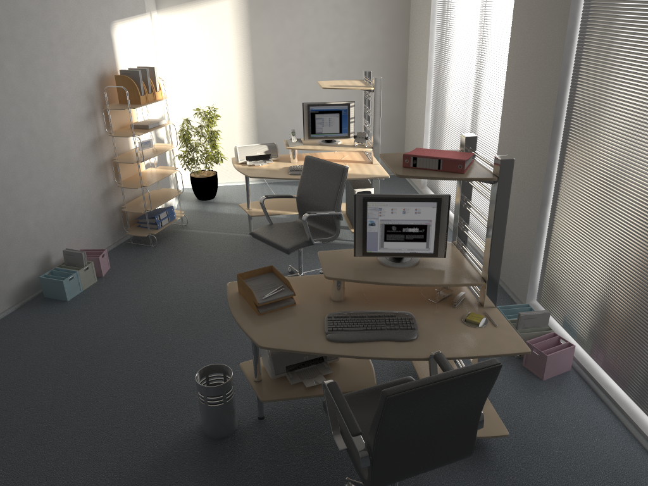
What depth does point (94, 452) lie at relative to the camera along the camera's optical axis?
313cm

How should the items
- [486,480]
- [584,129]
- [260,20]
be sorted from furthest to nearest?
[260,20]
[584,129]
[486,480]

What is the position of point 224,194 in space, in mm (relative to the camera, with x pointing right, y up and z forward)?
(-1243, 607, 7041)

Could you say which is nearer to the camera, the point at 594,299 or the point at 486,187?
the point at 486,187

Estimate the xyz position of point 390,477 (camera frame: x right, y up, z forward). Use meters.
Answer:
(0.27, -0.94, 2.25)

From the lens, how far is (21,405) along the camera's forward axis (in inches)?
138

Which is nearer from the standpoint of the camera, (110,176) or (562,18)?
(562,18)

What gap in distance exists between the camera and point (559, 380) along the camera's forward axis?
3629 millimetres

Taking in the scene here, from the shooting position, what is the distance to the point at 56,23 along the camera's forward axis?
4.65 meters

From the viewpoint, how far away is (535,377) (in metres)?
3.66

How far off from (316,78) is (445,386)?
221 inches

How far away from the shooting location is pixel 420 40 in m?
6.52

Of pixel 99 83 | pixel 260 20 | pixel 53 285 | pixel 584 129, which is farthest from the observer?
pixel 260 20

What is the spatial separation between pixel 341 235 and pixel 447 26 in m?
2.45

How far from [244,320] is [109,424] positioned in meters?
1.13

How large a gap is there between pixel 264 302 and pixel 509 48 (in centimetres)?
287

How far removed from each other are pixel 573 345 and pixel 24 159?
14.2 feet

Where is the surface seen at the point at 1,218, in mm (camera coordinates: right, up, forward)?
(-2510, 190, 4370)

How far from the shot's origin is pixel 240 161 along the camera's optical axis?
18.5ft

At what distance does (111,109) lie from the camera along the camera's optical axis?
5.30 m

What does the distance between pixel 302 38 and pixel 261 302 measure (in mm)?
4694

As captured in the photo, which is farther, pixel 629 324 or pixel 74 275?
pixel 74 275

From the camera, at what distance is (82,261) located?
4824mm
